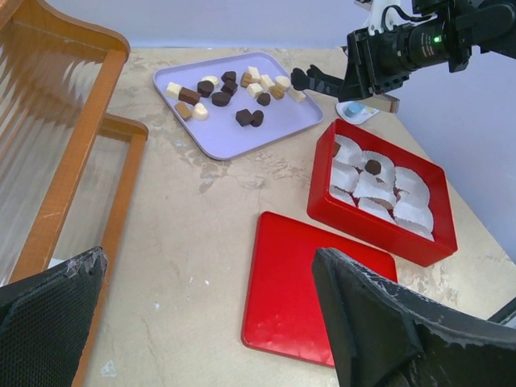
**Which way, right or left, would I slide the gripper in a photo edit to move it toward the red lid?**
Right.

**If the wrist camera were remounted upside down, on which side of the red lid would the gripper show up in its photos, right or left?**
Right.

